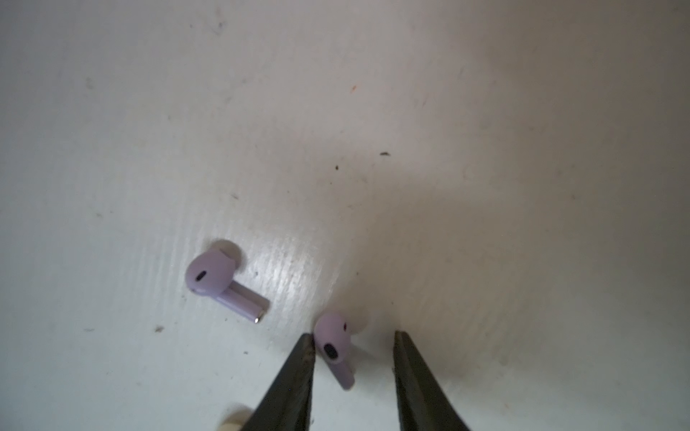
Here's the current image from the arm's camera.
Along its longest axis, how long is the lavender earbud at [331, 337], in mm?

31 mm or so.

